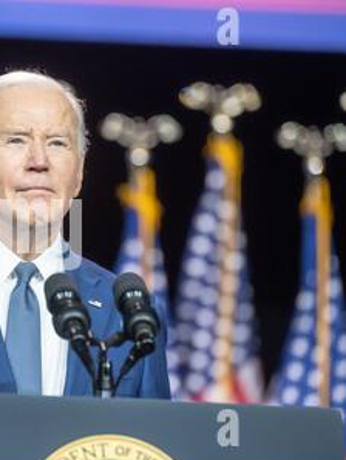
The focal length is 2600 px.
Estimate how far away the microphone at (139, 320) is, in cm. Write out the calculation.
Opposite edges: (124, 273), (150, 353)
True size across the view ~ 14.2 cm
Size in pixels = sqrt((150 - 124)**2 + (353 - 273)**2) = 84 px
Distance from the camera = focal length * true size / size in pixels = 2600 * 14.2 / 84 = 439.5 cm
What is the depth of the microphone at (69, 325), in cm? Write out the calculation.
Opposite edges: (57, 273), (92, 377)
True size across the view ~ 18.4 cm
Size in pixels = sqrt((92 - 57)**2 + (377 - 273)**2) = 110 px
Distance from the camera = focal length * true size / size in pixels = 2600 * 18.4 / 110 = 434.9 cm
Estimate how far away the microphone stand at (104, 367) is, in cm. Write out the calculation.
Opposite edges: (138, 324), (94, 395)
True size across the view ~ 14.0 cm
Size in pixels = sqrt((138 - 94)**2 + (395 - 324)**2) = 84 px
Distance from the camera = focal length * true size / size in pixels = 2600 * 14.0 / 84 = 433.3 cm
